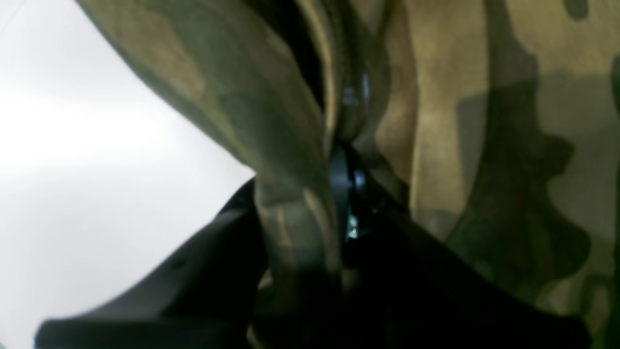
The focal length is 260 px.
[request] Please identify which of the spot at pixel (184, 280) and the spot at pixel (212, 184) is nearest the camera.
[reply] spot at pixel (184, 280)
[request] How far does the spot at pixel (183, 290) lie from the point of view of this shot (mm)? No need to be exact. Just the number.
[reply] 52
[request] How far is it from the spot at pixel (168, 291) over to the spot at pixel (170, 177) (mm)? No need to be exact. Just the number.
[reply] 121
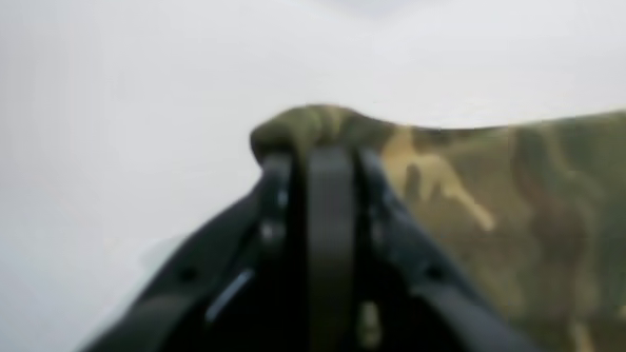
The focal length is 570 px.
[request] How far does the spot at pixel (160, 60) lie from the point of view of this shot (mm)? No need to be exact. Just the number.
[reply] 223
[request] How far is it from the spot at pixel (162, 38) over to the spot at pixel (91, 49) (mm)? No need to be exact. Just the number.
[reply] 28
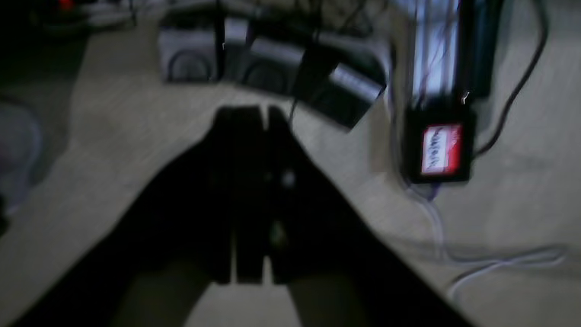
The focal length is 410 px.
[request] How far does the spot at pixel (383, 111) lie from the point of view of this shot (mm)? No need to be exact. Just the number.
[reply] 235
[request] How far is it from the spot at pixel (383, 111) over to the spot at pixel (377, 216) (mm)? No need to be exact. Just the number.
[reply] 69
